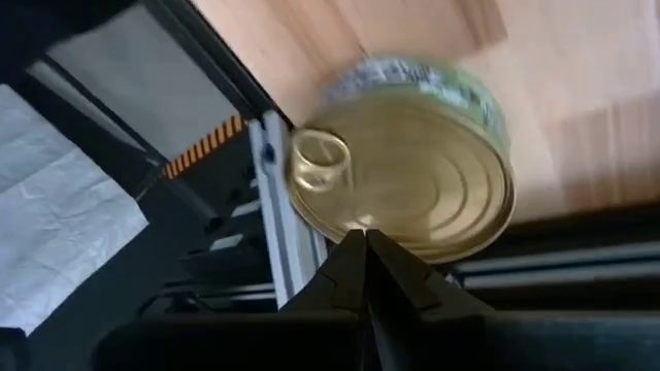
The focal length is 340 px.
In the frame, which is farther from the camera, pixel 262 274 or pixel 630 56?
pixel 262 274

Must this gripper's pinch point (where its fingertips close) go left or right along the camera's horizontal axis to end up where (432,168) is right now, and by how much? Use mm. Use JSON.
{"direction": "right", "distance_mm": 24}

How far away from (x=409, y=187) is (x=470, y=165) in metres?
0.024

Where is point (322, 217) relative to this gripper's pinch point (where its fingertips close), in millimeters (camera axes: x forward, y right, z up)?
(39, -16, 5)

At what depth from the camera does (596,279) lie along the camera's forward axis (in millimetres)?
157

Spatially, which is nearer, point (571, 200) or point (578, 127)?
point (578, 127)

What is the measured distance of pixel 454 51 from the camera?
0.116 metres

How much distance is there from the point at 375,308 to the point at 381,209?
0.058 metres

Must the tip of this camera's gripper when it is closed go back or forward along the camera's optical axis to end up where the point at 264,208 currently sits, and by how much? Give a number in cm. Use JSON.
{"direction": "forward", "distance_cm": 5.0}

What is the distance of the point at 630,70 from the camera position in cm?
10.5

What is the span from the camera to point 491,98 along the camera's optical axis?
0.400 ft

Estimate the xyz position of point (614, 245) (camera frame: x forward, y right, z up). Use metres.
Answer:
(0.141, 0.119, -0.025)

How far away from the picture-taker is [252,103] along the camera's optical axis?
0.511ft

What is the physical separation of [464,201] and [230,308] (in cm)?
24.9

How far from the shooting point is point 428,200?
5.15 inches

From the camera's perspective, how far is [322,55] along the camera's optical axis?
5.15 inches

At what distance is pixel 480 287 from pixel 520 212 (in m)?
0.049

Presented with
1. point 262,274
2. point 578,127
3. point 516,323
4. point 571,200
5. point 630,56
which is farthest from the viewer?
point 262,274

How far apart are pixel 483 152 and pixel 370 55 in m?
0.054

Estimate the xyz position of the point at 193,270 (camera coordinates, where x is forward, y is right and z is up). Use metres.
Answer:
(0.326, -0.139, -0.081)

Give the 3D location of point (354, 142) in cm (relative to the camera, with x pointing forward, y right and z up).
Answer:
(12.1, 0.7, 1.6)

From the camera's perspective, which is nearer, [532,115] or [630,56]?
[630,56]

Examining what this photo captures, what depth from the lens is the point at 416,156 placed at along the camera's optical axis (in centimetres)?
11.8

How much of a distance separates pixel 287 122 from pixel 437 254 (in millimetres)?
92

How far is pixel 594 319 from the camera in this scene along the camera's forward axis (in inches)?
1.39

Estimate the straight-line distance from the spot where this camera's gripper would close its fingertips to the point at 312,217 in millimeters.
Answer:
43

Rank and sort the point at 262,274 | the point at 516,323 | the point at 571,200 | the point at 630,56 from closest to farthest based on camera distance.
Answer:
1. the point at 516,323
2. the point at 630,56
3. the point at 571,200
4. the point at 262,274
